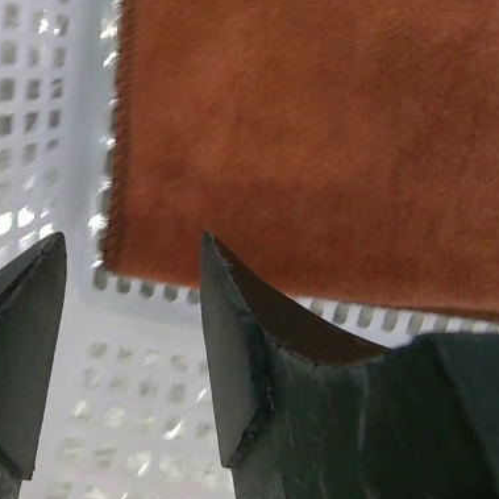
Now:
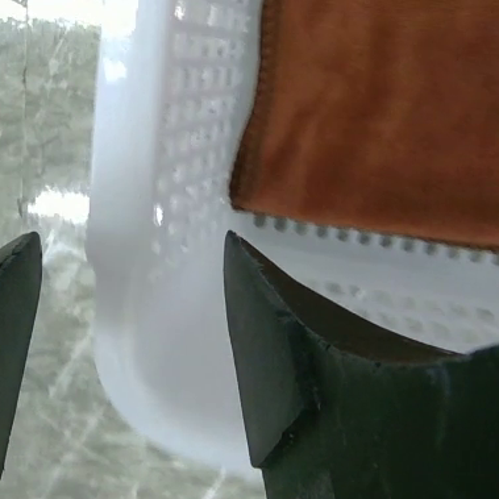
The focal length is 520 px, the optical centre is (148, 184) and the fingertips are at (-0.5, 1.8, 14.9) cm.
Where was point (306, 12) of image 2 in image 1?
[171, 47]
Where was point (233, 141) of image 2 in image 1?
[89, 196]
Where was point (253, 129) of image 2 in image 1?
[116, 182]
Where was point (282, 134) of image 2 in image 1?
[145, 191]
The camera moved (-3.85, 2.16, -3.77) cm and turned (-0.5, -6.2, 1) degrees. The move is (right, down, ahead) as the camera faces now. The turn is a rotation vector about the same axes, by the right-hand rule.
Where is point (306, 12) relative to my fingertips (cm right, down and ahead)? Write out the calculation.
In image 1: (171, 47)
Lens distortion: small
With the camera's turn undone = (171, 47) rotated by (0.5, 6.2, -1) degrees = (226, 40)
Shift in x = 226 - 306 = -80 px
Pixels from centre = 226 - 148 = 78 px
Depth = (focal length × move right - pixels from centre × move ahead) / shift = (520 × (-3.85) - 78 × (-3.77)) / (-80) = (-2002 - (-294.06)) / (-80) = -1707.94 / (-80) = 21.3 cm
Right of the camera = (x - centre x) × depth / focal length = (306 - 148) × 21.3 / 520 = 6.5 cm
Down from the camera = (y - centre y) × depth / focal length = (12 - 184) × 21.3 / 520 = -7.0 cm
From the fingertips = (right, down, depth) - fingertips = (6.5, -7.0, 21.3) - (-0.5, 1.8, 14.9) = (7.0, -8.8, 6.4) cm
Between the fingers? no
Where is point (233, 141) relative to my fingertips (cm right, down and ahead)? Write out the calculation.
In image 1: (89, 196)
Lens distortion: small
With the camera's turn undone = (89, 196) rotated by (0.5, 6.2, -1) degrees = (146, 192)
Shift in x = 146 - 233 = -87 px
Pixels from centre = 146 - 148 = -2 px
Depth = (focal length × move right - pixels from centre × move ahead) / shift = (520 × (-3.85) - (-2) × (-3.77)) / (-87) = (-2002 - 7.54) / (-87) = -2009.54 / (-87) = 23.1 cm
Right of the camera = (x - centre x) × depth / focal length = (233 - 148) × 23.1 / 520 = 3.8 cm
Down from the camera = (y - centre y) × depth / focal length = (141 - 184) × 23.1 / 520 = -1.9 cm
From the fingertips = (right, down, depth) - fingertips = (3.8, -1.9, 23.1) - (-0.5, 1.8, 14.9) = (4.3, -3.7, 8.2) cm
Between the fingers? no
